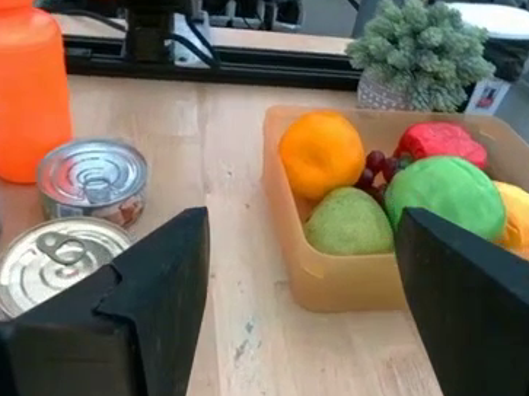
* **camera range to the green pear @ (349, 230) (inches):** 12.5
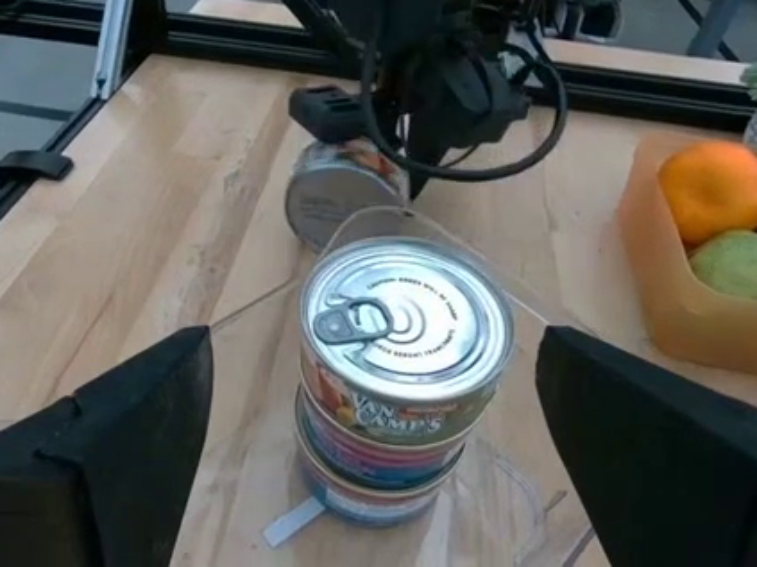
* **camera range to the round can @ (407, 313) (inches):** 8.6
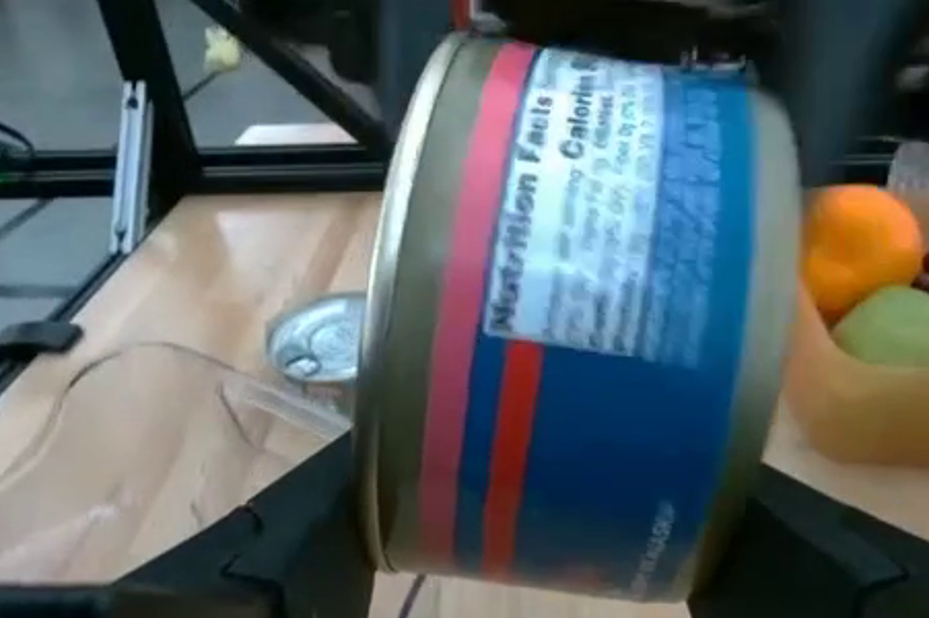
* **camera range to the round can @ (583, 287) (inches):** 2.7
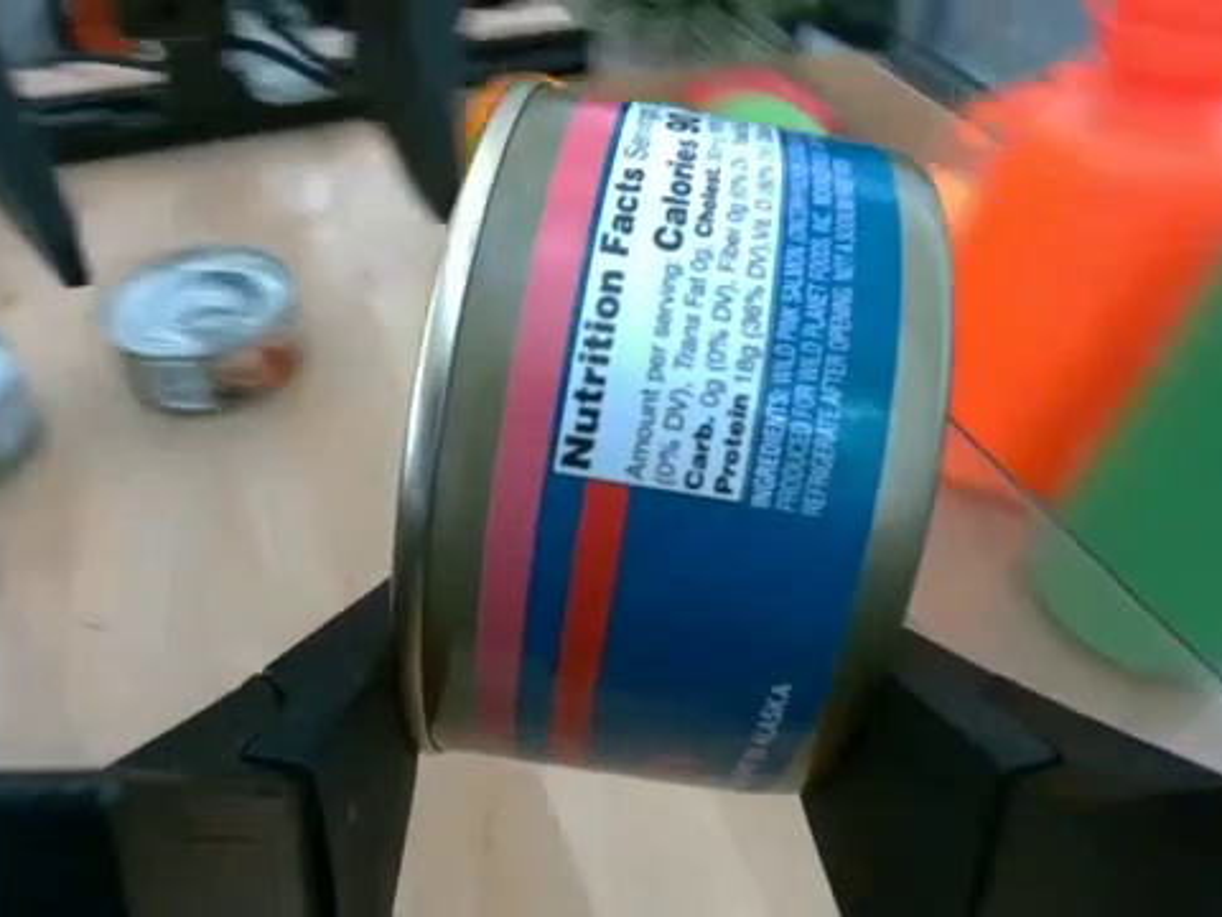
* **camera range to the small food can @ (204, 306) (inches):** 14.0
